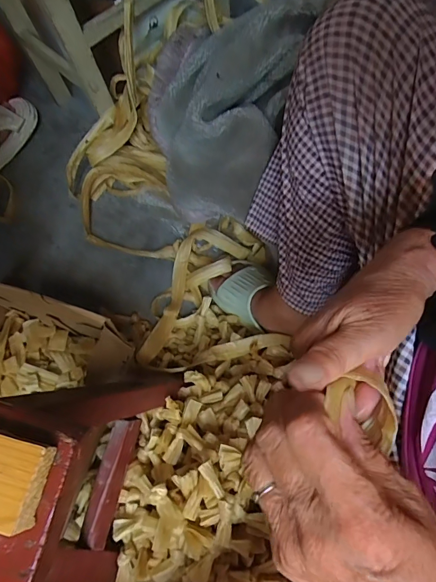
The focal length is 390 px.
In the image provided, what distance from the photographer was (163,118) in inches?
26.20

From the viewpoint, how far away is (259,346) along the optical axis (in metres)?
0.585

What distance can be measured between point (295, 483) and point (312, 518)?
0.015 meters

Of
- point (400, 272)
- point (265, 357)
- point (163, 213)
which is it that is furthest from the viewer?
point (163, 213)

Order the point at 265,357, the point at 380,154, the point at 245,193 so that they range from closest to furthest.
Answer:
the point at 380,154
the point at 245,193
the point at 265,357

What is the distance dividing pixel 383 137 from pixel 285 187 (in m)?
0.137

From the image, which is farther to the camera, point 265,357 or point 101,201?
point 101,201

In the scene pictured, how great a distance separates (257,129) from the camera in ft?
1.770

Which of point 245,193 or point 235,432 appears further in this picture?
point 245,193

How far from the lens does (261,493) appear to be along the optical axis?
0.197 m

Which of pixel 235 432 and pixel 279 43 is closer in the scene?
pixel 235 432

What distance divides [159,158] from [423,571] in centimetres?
76.2

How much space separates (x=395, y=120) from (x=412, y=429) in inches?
9.35

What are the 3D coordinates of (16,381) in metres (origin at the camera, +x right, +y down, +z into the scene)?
(-0.272, 0.122, 0.518)

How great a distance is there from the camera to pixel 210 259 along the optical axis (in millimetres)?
716

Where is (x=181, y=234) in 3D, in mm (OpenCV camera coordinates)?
(-70, -108, 733)

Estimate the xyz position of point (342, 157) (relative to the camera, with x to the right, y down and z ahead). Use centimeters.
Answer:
(11.1, -11.9, 34.3)

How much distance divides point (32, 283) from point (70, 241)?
0.354 feet

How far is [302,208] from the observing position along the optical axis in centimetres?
43.0

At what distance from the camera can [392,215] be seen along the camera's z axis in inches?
12.63

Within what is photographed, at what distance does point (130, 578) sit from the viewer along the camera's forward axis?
1.413ft

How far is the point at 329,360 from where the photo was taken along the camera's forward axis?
204mm

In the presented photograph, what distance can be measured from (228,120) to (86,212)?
36.2 centimetres
